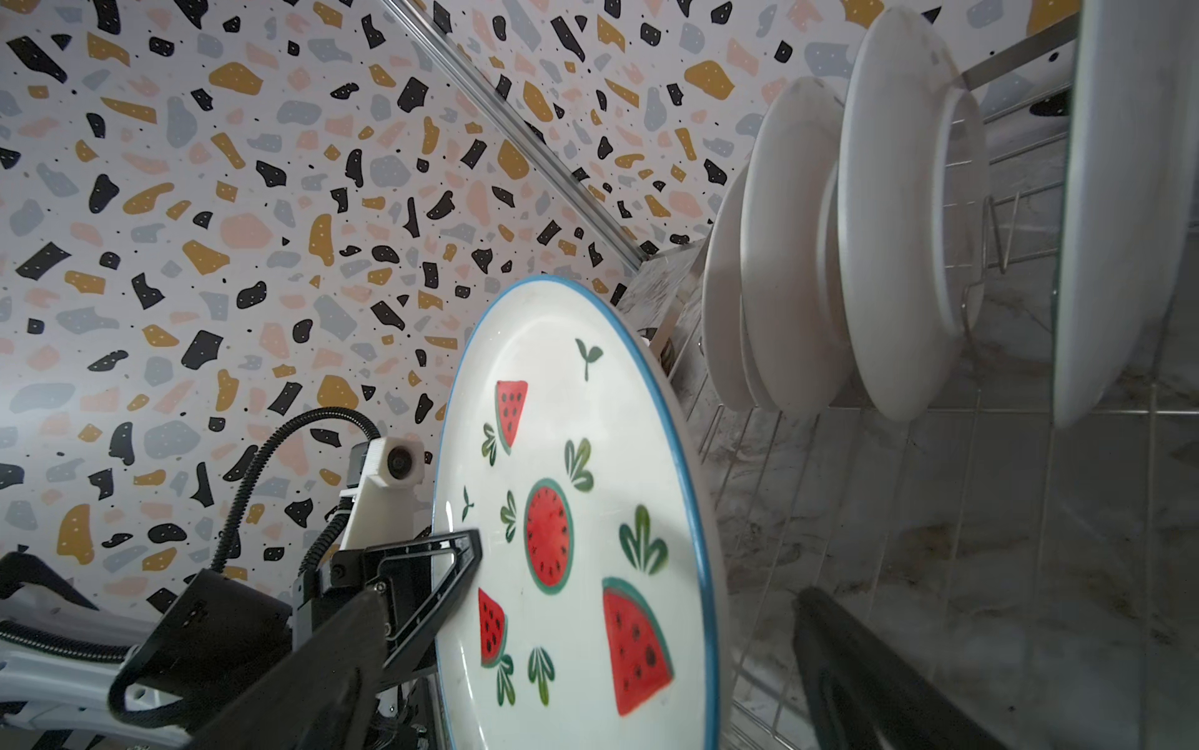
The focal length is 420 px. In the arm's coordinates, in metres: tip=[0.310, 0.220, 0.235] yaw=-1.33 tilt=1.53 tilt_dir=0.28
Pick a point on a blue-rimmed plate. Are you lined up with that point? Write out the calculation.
Blue-rimmed plate: at (581, 644)
Going straight down, the gripper lands at: (675, 671)
Offset right in the image ≈ -0.045 m
Offset up in the image ≈ 0.027 m
Image right, in the arm's axes = (cos(yaw), sin(yaw)) = (cos(-1.33), sin(-1.33)) = (0.238, -0.971)
Image up, in the arm's axes = (-sin(yaw), cos(yaw)) = (0.971, 0.238)
Move = offset right · image right + offset up · image up = -0.045 · (0.238, -0.971) + 0.027 · (0.971, 0.238) = (0.016, 0.050) m
Target = tip + move = (0.310, 0.220) + (0.016, 0.050) = (0.326, 0.270) m
Distance to move = √(0.016² + 0.050²) = 0.052 m
Lined up (within 0.02 m)? 0.052 ≥ 0.02, so no
